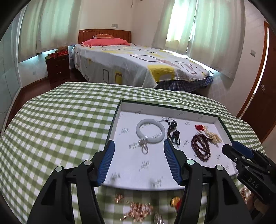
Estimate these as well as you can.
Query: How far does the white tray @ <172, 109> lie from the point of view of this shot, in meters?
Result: 0.285 m or so.
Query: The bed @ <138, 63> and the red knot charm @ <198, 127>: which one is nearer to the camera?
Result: the red knot charm
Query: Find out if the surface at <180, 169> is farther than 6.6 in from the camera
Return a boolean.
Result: false
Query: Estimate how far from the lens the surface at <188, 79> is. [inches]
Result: Depth: 30.8 in.
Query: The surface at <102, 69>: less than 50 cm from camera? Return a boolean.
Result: false
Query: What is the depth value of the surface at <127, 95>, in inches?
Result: I'd say 14.5 in.
